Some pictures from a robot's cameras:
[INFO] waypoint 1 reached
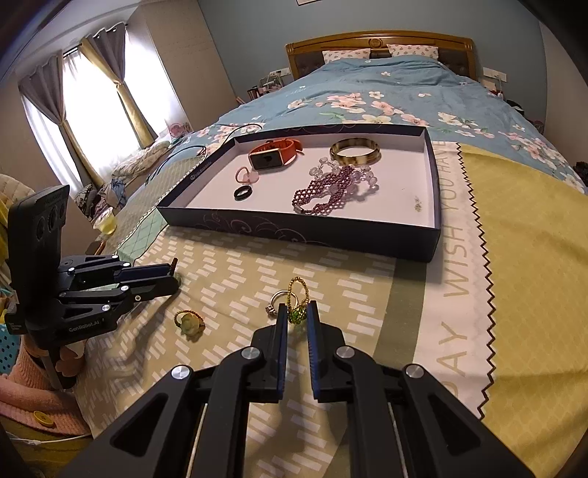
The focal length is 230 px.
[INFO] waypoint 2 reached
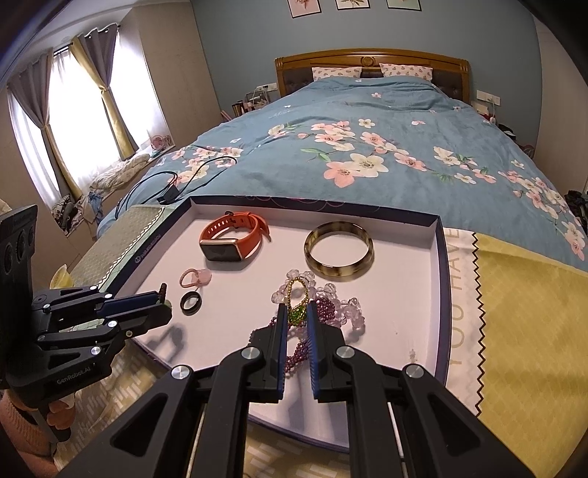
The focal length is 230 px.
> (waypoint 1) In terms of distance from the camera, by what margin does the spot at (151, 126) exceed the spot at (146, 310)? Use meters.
approximately 1.658m
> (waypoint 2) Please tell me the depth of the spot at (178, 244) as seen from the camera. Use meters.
approximately 0.259m
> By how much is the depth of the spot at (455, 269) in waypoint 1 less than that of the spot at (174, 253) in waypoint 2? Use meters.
0.120m
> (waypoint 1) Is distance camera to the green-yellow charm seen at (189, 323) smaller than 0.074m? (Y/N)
N
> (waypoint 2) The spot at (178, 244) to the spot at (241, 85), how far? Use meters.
approximately 2.679m
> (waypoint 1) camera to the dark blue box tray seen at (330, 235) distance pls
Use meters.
approximately 0.159m
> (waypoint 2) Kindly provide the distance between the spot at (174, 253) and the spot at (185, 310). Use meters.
approximately 0.096m
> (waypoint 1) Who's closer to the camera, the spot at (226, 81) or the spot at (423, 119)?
the spot at (423, 119)
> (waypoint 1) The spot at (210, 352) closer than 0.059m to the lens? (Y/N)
N
